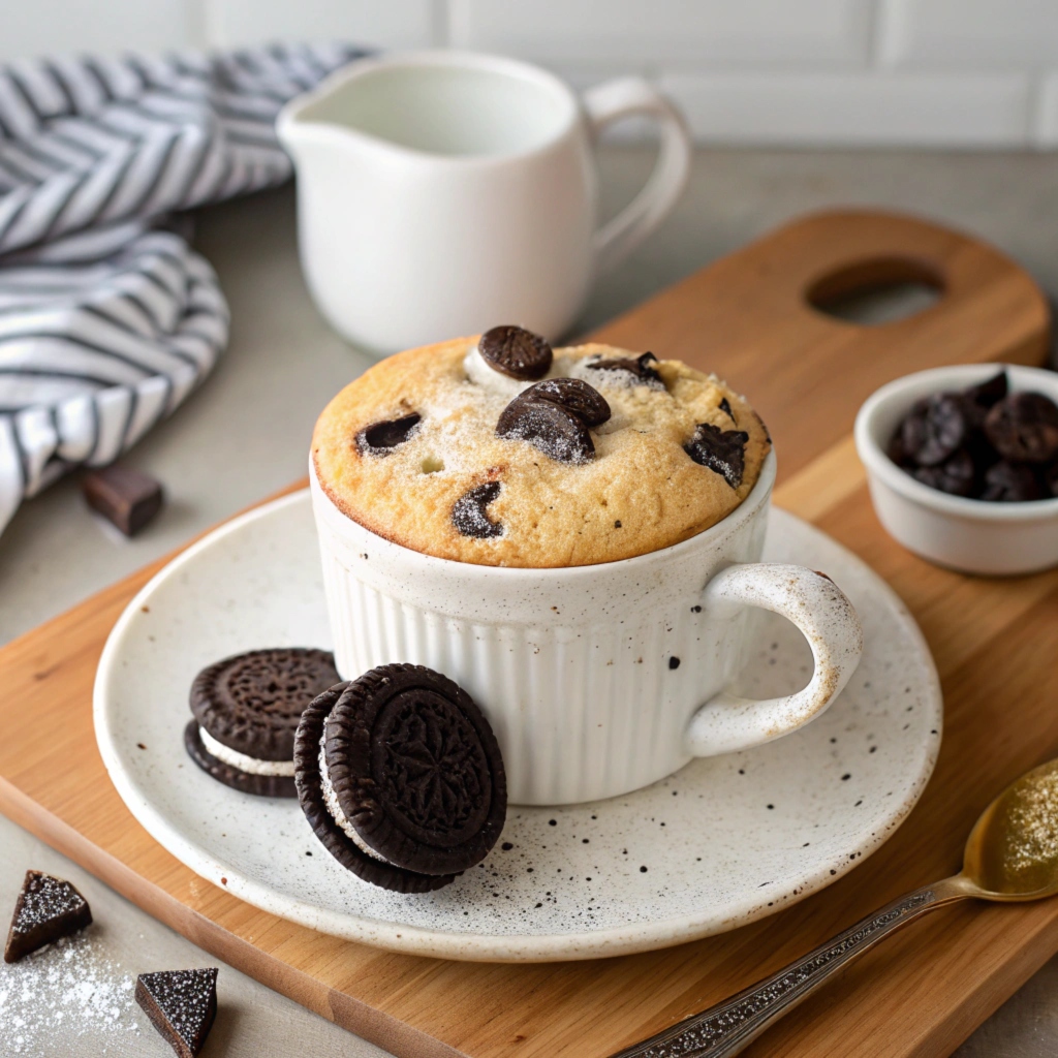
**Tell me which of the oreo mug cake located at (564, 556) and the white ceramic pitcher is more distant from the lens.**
the white ceramic pitcher

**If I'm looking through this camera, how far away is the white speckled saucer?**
0.443 m

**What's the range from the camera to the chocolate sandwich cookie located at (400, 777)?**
0.415 m

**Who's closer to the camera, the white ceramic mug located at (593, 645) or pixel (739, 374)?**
the white ceramic mug located at (593, 645)

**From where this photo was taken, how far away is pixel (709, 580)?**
0.432 m

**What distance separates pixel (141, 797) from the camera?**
0.441 m

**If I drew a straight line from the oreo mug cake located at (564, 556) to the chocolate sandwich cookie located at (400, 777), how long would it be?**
0.058 m

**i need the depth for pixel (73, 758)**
0.478 m

